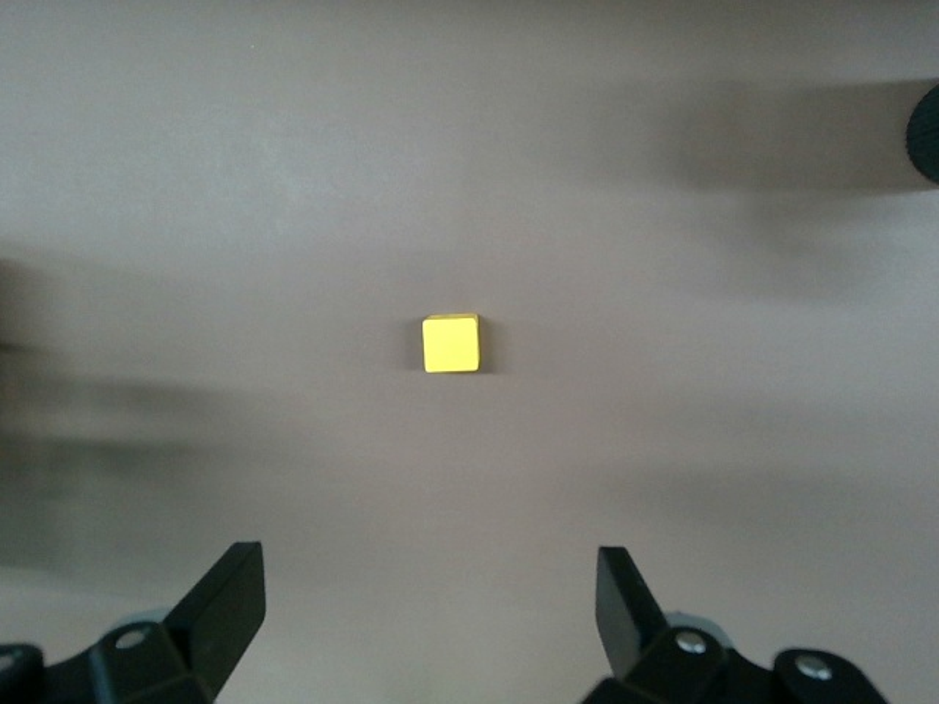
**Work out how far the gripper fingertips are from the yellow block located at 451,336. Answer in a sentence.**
Distance from the claw tips to the yellow block located at 451,336 is estimated at 37.1 centimetres.

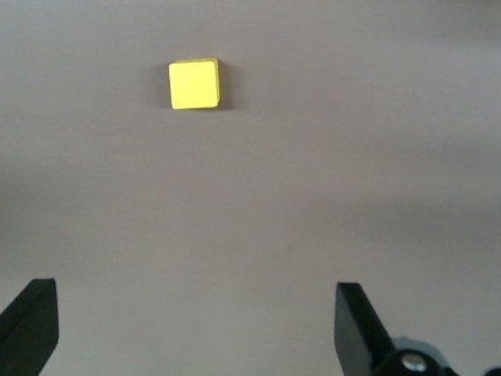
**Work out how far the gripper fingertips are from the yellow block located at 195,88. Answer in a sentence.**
Distance from the claw tips to the yellow block located at 195,88 is estimated at 36.1 centimetres.

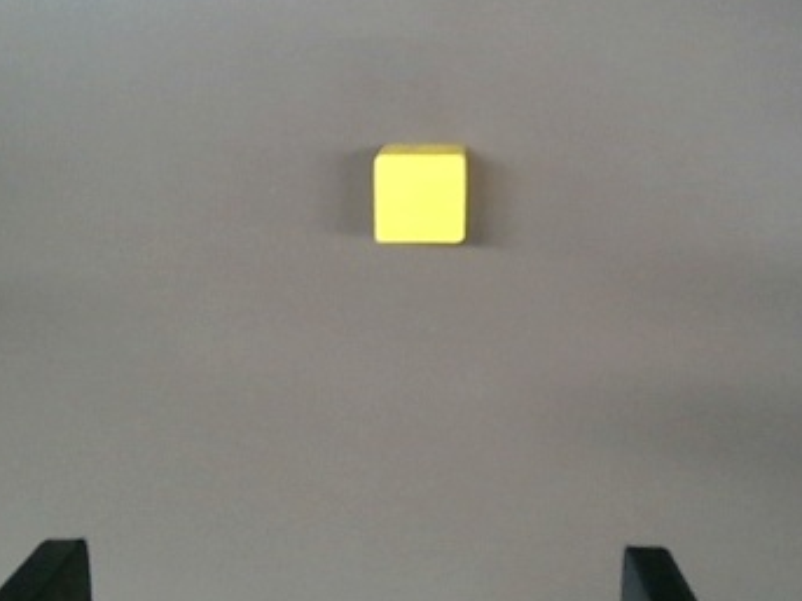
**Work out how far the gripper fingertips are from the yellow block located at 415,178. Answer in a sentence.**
Distance from the claw tips to the yellow block located at 415,178 is estimated at 34.9 centimetres.

